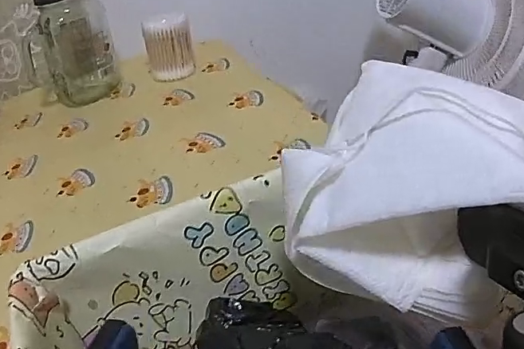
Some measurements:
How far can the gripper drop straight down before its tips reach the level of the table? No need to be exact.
104 mm

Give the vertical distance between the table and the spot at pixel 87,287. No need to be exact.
84 mm

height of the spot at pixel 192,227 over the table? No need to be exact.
92 mm

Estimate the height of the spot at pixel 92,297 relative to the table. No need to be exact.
78 mm

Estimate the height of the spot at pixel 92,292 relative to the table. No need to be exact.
80 mm

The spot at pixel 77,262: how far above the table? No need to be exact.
96 mm

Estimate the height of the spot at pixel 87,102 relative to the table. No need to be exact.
0 mm

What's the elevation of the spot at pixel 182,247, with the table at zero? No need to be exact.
86 mm

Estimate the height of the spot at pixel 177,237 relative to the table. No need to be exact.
90 mm

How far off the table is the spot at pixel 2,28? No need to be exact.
98 mm

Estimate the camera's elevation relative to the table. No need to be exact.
210 mm

